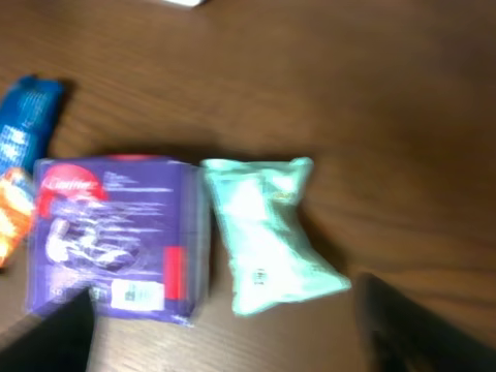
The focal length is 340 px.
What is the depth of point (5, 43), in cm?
34.2
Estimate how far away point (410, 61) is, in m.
0.281
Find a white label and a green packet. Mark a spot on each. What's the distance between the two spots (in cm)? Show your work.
White label: at (136, 296), depth: about 23.7 cm
Green packet: at (281, 272), depth: about 24.2 cm
Difference in the image plane: about 10.5 cm
Depth difference = 24.2 - 23.7 = 0.5 cm
Distance = sqrt(difference in the image plane^2 + depth difference^2) = sqrt(10.5^2 + 0.5^2) = 10.5 cm
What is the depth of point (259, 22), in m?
0.304
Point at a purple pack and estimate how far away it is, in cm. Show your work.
Location: (121, 234)
Edge pixels: (115, 316), (125, 156)
Size in the image = sqrt((125 - 115)^2 + (316 - 156)^2) = 160 px
True size: about 11.6 cm
Depth = focal length * true size / size in the image = 340 * 11.6 / 160 = 24.6 cm
